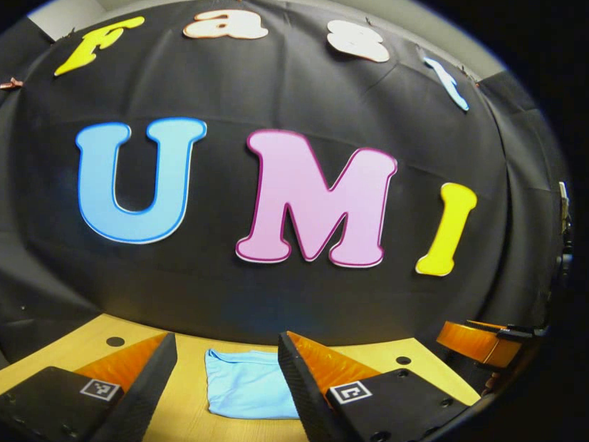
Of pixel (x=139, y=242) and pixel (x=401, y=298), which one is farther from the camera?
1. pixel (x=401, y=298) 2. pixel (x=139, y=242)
1. pixel (x=401, y=298)
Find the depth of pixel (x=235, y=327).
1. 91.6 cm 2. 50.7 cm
2. 50.7 cm
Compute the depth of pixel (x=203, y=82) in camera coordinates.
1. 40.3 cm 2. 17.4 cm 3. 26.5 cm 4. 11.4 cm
1. 40.3 cm
